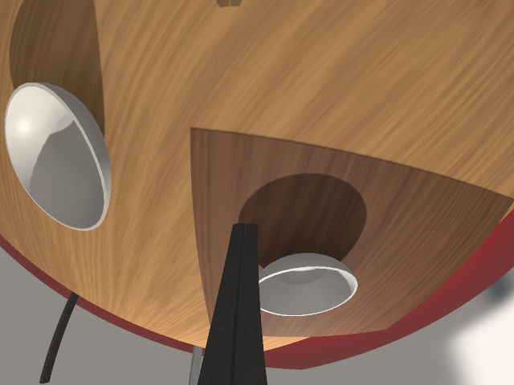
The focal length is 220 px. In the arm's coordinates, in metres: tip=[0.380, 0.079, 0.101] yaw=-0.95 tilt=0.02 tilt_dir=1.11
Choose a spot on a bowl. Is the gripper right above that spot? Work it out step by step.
Bowl: at (305, 285)
Where the gripper would land: (252, 172)
Offset right in the image ≈ 0.058 m
Offset up in the image ≈ -0.157 m
Image right, in the arm's axes = (cos(yaw), sin(yaw)) = (cos(-0.95), sin(-0.95)) = (0.582, -0.813)
Image up, in the arm's axes = (-sin(yaw), cos(yaw)) = (0.813, 0.582)
Move = offset right * image right + offset up * image up = 0.058 * (0.582, -0.813) + (-0.157) * (0.813, 0.582) = (-0.094, -0.139) m
Goal = tip + move = (0.380, 0.079) + (-0.094, -0.139) = (0.286, -0.060) m
Distance to move = sqrt((-0.094)^2 + (-0.139)^2) = 0.168 m
Lined up (within 0.02 m)? 0.168 >= 0.02, so no
